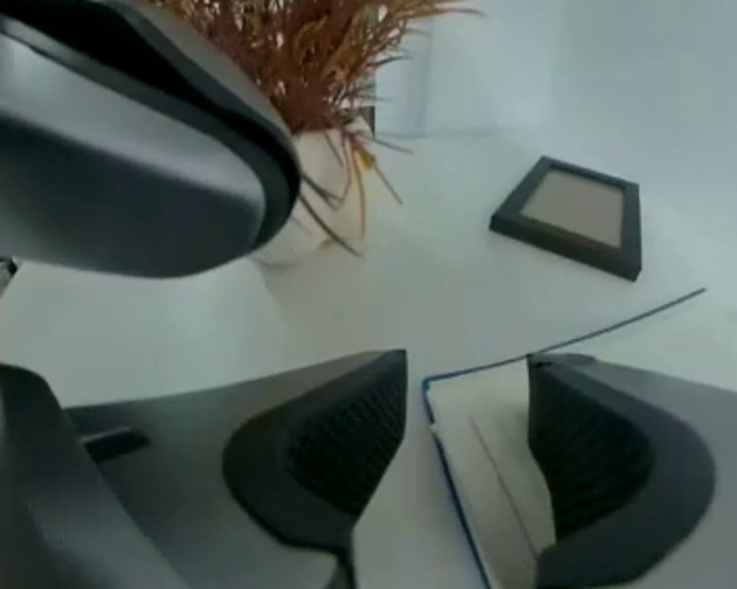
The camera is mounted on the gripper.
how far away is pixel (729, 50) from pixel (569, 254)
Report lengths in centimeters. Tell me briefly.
23.9cm
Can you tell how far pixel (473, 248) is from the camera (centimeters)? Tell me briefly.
Maybe 20.7cm.
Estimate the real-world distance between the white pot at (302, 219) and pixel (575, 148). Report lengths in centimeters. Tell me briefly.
Approximately 33.7cm.
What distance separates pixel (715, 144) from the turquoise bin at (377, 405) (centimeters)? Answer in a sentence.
I can't spot any turquoise bin.
